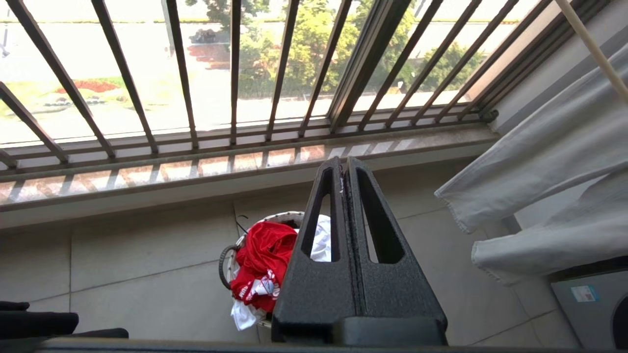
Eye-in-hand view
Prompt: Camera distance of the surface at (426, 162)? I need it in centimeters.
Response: 164.1

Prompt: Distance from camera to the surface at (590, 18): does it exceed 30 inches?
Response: yes

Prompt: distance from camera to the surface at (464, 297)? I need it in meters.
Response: 1.465

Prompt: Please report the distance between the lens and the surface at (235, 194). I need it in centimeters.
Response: 144.7

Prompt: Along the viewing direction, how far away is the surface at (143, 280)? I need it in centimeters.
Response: 123.8

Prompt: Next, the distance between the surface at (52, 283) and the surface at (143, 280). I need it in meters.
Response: 0.307

